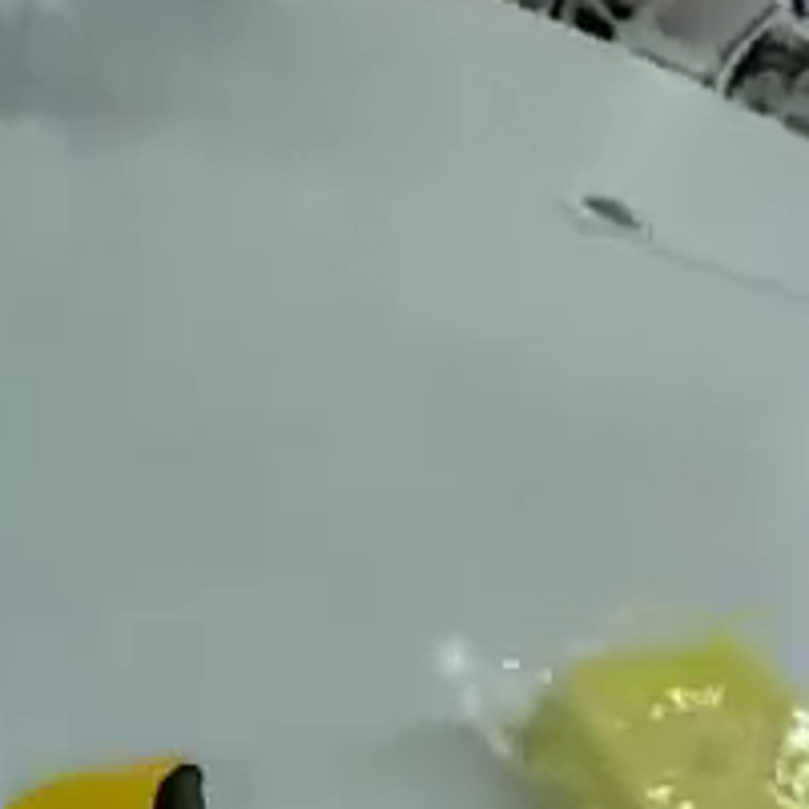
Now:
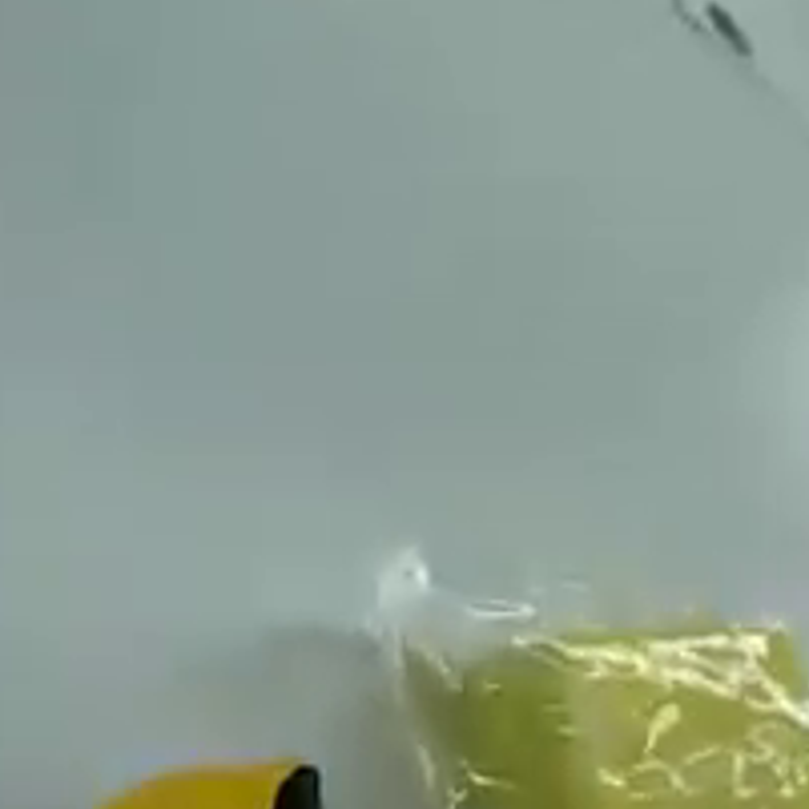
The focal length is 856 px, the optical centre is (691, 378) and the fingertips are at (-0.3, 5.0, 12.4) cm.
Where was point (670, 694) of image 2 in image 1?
[667, 682]
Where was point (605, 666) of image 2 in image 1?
[610, 676]
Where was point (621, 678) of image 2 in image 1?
[624, 683]
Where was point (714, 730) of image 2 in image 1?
[712, 699]
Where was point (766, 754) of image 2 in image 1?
[753, 717]
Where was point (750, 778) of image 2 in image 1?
[743, 734]
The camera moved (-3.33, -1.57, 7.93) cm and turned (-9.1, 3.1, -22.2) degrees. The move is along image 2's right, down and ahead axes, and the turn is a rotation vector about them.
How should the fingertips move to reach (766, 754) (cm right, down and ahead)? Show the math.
Match in image 1: (753, 717)
Lens distortion: significant, but it mostly cancels in the depth
Corrected for the turn = (753, 717) rotated by (9.1, -3.1, 22.2) degrees = (605, 561)
Parallax in y = 561 - 754 = -193 px
Pixels from centre = 561 - 378 = 183 px
Depth = (focal length * move down - pixels from centre * move ahead) / parallax = (856 * (-1.57) - 183 * 7.93) / (-193) = (-1343.92 - 1451.19) / (-193) = -2795.11 / (-193) = 14.5 cm
Right of the camera: about 1.4 cm
Down from the camera: about 6.9 cm
From the fingertips = (right, down, depth) - fingertips = (1.4, 6.9, 14.5) - (-0.3, 5.0, 12.4) = (1.7, 1.9, 2.1) cm
Between the fingers? no
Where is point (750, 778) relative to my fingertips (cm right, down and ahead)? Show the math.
Match in image 1: (743, 734)
Lens distortion: significant, but it mostly cancels in the depth
Corrected for the turn = (743, 734) rotated by (9.1, -3.1, 22.2) degrees = (590, 572)
Parallax in y = 572 - 778 = -206 px
Pixels from centre = 572 - 378 = 194 px
Depth = (focal length * move down - pixels from centre * move ahead) / parallax = (856 * (-1.57) - 194 * 7.93) / (-206) = (-1343.92 - 1538.42) / (-206) = -2882.34 / (-206) = 14.0 cm
Right of the camera: about 1.1 cm
Down from the camera: about 7.1 cm
From the fingertips = (right, down, depth) - fingertips = (1.1, 7.1, 14.0) - (-0.3, 5.0, 12.4) = (1.4, 2.1, 1.6) cm
Between the fingers? no
